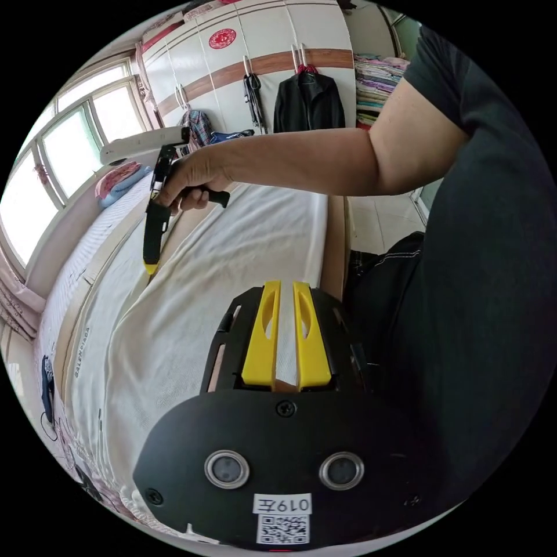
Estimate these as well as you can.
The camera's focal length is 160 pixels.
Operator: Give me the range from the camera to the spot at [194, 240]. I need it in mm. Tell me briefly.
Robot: I'd estimate 383 millimetres.
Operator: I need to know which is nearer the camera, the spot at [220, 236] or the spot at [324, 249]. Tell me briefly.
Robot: The spot at [324, 249], it seems.
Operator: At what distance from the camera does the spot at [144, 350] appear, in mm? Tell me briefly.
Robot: It's 250 millimetres away.
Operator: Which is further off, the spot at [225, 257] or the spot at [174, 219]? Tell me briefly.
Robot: My answer is the spot at [174, 219].
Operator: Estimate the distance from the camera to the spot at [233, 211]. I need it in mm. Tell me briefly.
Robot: 423 millimetres from the camera.
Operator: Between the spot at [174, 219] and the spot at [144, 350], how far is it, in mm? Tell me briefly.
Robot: I get 414 millimetres.
